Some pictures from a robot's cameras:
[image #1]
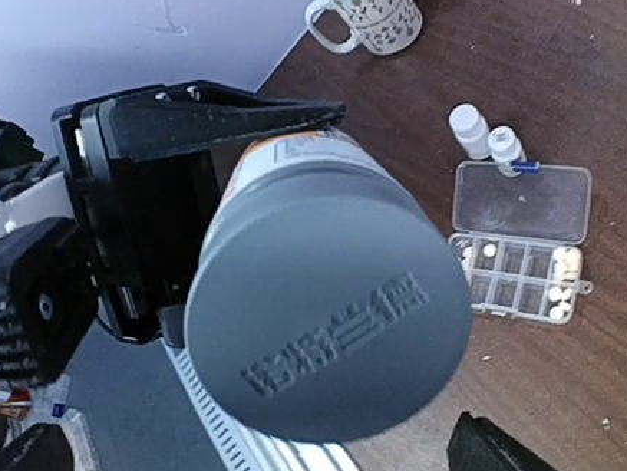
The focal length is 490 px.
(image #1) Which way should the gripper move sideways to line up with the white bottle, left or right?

right

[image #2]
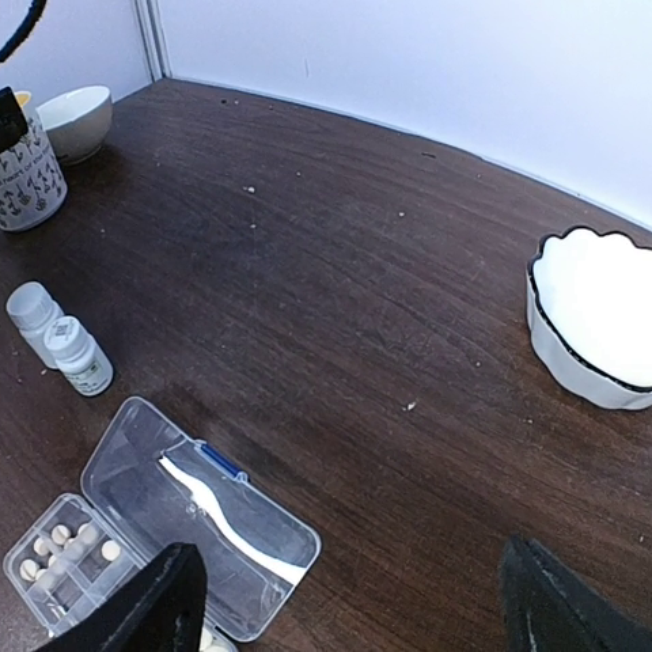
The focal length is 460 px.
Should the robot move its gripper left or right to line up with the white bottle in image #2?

left

